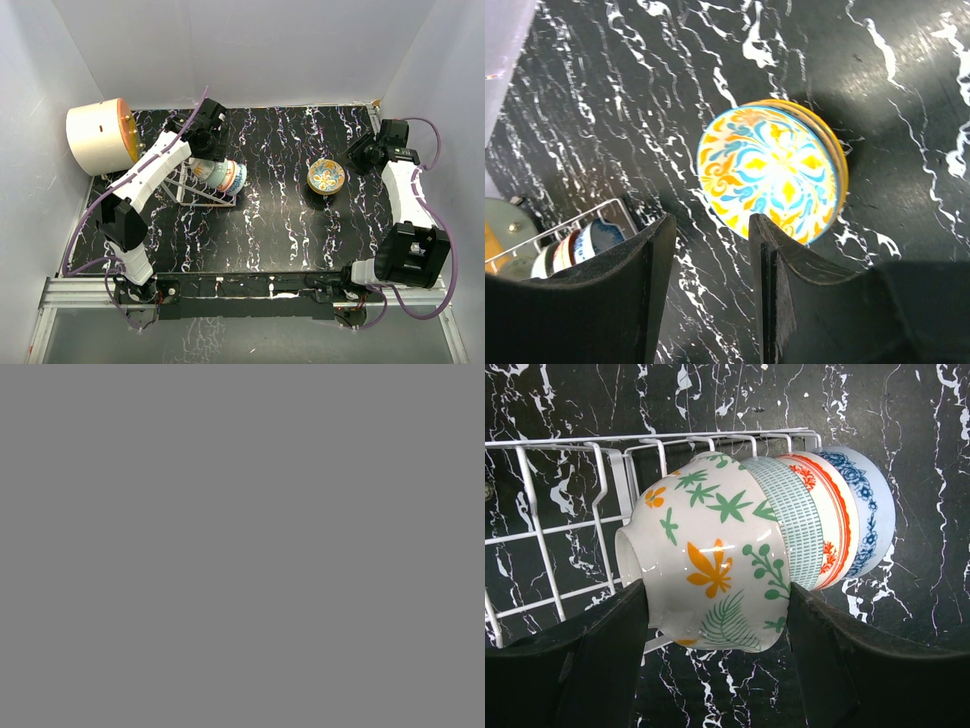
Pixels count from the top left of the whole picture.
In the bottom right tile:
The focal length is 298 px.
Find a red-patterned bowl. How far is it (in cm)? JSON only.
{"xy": [835, 531], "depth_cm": 19.2}
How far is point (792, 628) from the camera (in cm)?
12.9
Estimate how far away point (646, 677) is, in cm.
39.9
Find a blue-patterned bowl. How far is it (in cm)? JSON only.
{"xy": [875, 509], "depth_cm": 20.8}
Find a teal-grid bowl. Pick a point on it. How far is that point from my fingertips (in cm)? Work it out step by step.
Where the fingertips would meet: pixel (718, 585), depth ≈ 14.9 cm
Teal-grid bowl: pixel (795, 527), depth ≈ 17.4 cm
Forward = object depth − fingertip depth = 17.4 − 14.9 = 2.5 cm
Right of the fingertips ≈ 4.5 cm
Down from the fingertips ≈ -3.1 cm
Distance = √(forward² + right² + down²) = √(2.5² + 4.5² + (-3.1)²) = 6.0 cm
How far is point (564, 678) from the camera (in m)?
0.06
